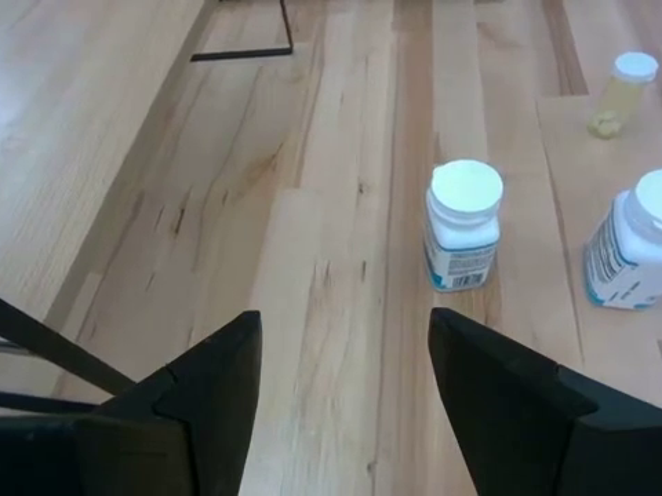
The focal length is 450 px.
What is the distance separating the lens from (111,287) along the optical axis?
1.136 feet

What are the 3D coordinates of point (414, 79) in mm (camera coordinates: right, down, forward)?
(80, -164, 439)

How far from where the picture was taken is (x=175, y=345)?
31.3cm

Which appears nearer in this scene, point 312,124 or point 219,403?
point 219,403

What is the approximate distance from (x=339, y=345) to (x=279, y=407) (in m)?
0.06

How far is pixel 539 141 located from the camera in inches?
14.85

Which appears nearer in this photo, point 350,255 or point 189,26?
point 189,26

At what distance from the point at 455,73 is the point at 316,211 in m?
0.20

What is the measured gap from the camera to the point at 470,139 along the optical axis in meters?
0.39

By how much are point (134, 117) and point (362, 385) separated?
0.674ft

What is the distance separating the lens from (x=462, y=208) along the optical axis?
24.9 centimetres

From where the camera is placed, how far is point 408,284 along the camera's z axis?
319mm

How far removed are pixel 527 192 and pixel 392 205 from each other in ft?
0.34

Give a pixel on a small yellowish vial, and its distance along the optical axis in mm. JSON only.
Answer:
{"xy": [624, 91], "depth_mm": 334}

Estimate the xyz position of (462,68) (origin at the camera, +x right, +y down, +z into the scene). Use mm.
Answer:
(126, -173, 439)

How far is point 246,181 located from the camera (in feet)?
1.28

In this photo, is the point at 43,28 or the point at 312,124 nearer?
the point at 43,28

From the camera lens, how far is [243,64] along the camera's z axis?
0.49 m
